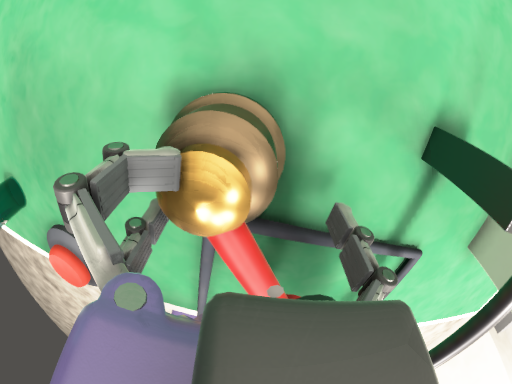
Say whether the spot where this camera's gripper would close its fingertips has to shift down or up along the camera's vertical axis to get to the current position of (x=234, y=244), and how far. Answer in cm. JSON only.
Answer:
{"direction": "down", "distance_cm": 2.8}

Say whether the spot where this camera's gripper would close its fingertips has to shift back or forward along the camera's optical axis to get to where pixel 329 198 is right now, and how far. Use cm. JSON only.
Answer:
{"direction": "forward", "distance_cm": 7.1}

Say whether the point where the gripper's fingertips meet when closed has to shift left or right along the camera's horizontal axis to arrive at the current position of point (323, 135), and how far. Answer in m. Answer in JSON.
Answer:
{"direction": "right", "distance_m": 0.064}

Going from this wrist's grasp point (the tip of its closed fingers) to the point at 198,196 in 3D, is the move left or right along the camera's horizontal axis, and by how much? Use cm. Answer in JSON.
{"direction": "left", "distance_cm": 2.8}

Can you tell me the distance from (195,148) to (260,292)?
11.9cm

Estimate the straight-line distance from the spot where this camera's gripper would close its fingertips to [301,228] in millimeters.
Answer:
102

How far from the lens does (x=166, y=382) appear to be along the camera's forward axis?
26 mm

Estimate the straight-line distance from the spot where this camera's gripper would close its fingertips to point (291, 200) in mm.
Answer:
84

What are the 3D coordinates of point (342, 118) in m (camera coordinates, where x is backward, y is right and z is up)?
(-0.184, 0.078, 0.066)

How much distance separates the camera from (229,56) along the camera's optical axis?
163 mm

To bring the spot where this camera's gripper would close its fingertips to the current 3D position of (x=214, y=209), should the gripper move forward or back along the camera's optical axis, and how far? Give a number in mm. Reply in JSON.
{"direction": "back", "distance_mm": 32}

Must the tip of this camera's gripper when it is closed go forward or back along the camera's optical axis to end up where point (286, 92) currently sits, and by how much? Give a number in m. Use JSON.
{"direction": "forward", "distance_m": 0.023}

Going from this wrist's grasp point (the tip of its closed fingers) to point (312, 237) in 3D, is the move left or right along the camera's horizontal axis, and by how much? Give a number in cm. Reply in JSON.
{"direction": "right", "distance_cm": 6.3}

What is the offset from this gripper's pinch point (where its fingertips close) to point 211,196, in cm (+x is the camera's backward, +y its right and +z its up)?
(3.6, -2.1, 0.3)

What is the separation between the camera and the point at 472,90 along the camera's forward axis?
0.148m

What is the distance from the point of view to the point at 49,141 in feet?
0.665

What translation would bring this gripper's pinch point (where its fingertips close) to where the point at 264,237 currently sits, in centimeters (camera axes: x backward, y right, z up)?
(-10.1, 1.3, -4.7)

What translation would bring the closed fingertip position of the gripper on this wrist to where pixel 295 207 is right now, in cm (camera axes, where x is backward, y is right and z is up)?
(-7.9, 4.4, -1.1)

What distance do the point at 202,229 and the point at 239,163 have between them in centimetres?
4.5

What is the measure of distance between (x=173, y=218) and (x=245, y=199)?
46 mm
